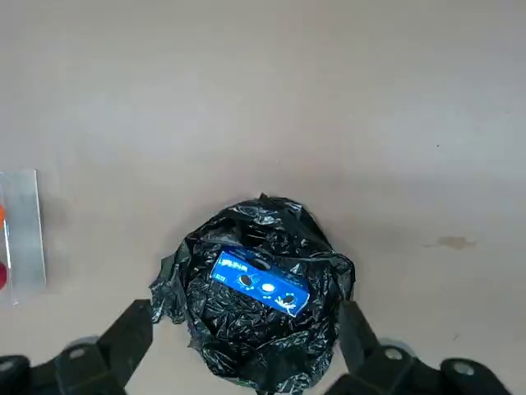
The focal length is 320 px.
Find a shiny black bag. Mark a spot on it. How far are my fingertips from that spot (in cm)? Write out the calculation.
Where the fingertips would meet: pixel (247, 305), depth ~ 15.6 cm
Shiny black bag: pixel (255, 346), depth ~ 63.6 cm
Ahead = object depth - fingertip depth = 63.6 - 15.6 = 48.0 cm
Right of the fingertips ~ -1.0 cm
Down from the fingertips ~ 23.7 cm
Distance = sqrt(ahead**2 + right**2 + down**2) = sqrt(48.0**2 + (-1.0)**2 + 23.7**2) = 53.5 cm
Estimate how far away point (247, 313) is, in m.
0.63
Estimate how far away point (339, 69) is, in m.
0.57
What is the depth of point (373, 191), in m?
0.60
